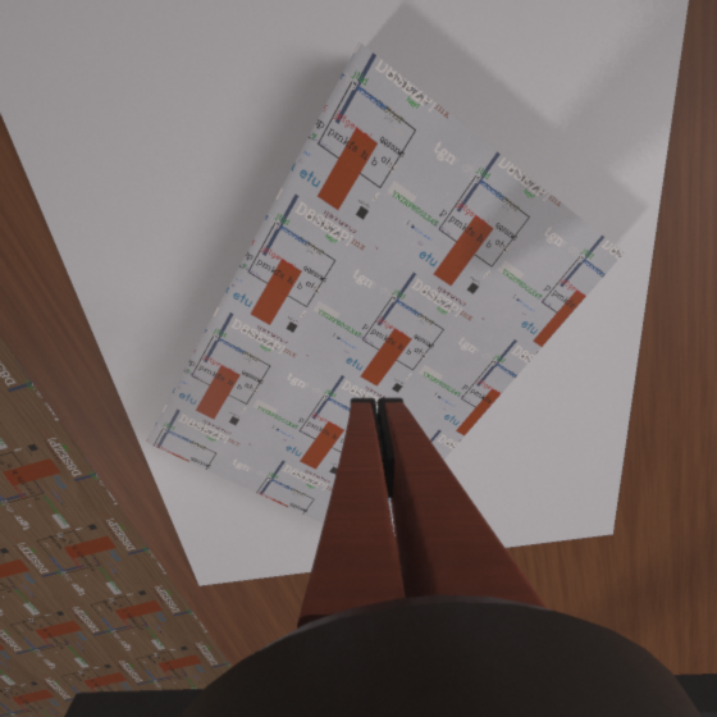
The book near (377, 293) closer than the surface at (14, 654)? (yes/no) Answer: yes
Give me the depth of the surface at (199, 35). Answer: 17.3 centimetres
Distance of the surface at (397, 168) from the lens? Answer: 17.5 centimetres
Which sits closer to the camera, the surface at (147, 429) or the surface at (63, 229), in this frame? Answer: the surface at (63, 229)
What's the range from the camera to the surface at (652, 213)? Answer: 20.7 centimetres
Measure how far the book near (377, 293) and the surface at (63, 229) are from each other. Answer: 15.3 centimetres
Does the surface at (318, 298) fall at a range of less than 50 centimetres from the camera? (yes/no) Answer: yes
